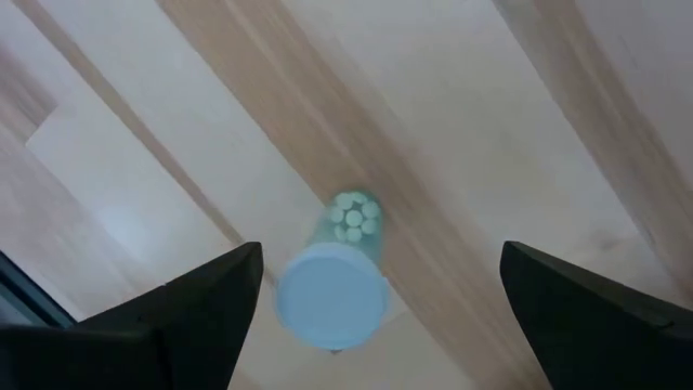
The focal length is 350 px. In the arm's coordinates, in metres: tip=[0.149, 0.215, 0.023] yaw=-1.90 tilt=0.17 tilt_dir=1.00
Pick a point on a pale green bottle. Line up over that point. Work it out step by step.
Pale green bottle: at (337, 283)
Where the gripper would land: (383, 255)
Gap right in the picture ≈ -0.008 m
Gap up in the picture ≈ 0.008 m, after correcting for the viewing angle (in raw pixels, the point is below the landing spot)
Picture right, in the arm's axes = (cos(yaw), sin(yaw)) = (cos(-1.90), sin(-1.90)) = (-0.323, -0.946)
Picture up, in the arm's axes = (-sin(yaw), cos(yaw)) = (0.946, -0.323)
Move = gap right * picture right + gap up * picture up = -0.008 * (-0.323, -0.946) + 0.008 * (0.946, -0.323) = (0.010, 0.005) m
Goal = tip + move = (0.149, 0.215) + (0.010, 0.005) = (0.159, 0.220) m
Distance to move = sqrt(0.010^2 + 0.005^2) = 0.011 m
Lined up before moving (within 0.02 m)? 0.011 < 0.02, so yes
